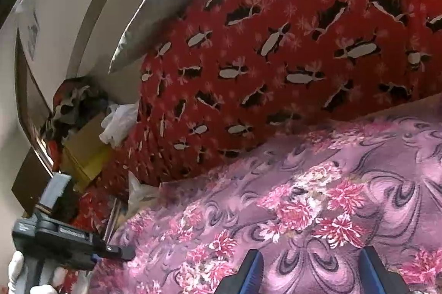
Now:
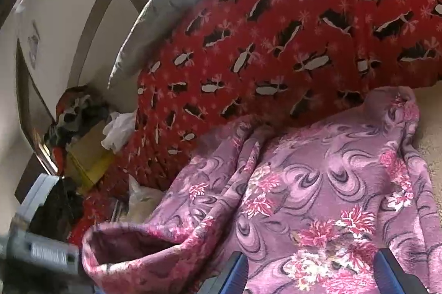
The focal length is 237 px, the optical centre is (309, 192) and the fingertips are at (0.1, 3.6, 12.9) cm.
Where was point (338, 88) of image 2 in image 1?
[382, 81]
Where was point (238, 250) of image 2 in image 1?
[318, 288]
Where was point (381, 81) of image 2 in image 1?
[429, 77]
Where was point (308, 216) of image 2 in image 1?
[411, 245]
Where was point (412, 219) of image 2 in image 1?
out of view
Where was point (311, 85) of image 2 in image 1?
[353, 75]
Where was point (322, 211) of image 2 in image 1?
[428, 238]
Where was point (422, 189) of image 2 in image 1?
out of view
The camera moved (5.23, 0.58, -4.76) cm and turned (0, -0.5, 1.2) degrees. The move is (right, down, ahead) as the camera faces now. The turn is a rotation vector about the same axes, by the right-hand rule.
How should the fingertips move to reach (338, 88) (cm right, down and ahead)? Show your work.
Match in image 1: (382, 81)
Lens distortion: too large to triangulate
Estimated depth ~ 31.2 cm
Right of the camera ~ 4.1 cm
Down from the camera ~ -14.8 cm
Offset = (right, down, depth) - fingertips = (4.1, -14.8, 31.2) - (0.1, 3.6, 12.9) = (4.0, -18.4, 18.3) cm
If I closed now, would that point be between the fingertips? no
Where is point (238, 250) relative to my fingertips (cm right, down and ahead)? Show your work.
Match in image 1: (318, 288)
Lens distortion: small
Corrected for the turn = (318, 288) rotated by (0, 0.5, -1.2) degrees = (322, 288)
Disparity in x = 322 - 238 = 84 px
Pixels from centre = 322 - 309 = 13 px
Depth = (focal length * move right - pixels from centre * move ahead) / disparity = (237 * 5.23 - 13 * (-4.76)) / 84 = (1239.51 - (-61.88)) / 84 = 1301.39 / 84 = 15.5 cm
Right of the camera ~ -4.9 cm
Down from the camera ~ 4.0 cm
Offset = (right, down, depth) - fingertips = (-4.9, 4.0, 15.5) - (0.1, 3.6, 12.9) = (-5.0, 0.4, 2.6) cm
If I closed now, would that point be between the fingertips? no
